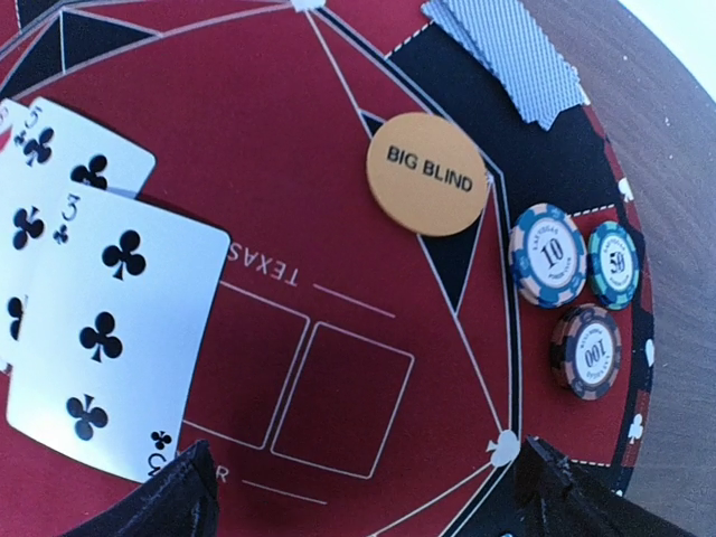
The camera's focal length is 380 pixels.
[request] What is the distance between the camera and pixel [167, 514]?
[reply] 6.3 centimeters
[request] dist pixel [72, 134] to pixel [619, 401]?
[reply] 25.9 centimeters
[request] What is the distance between the camera and pixel [204, 370]?
[reply] 10.6 centimeters
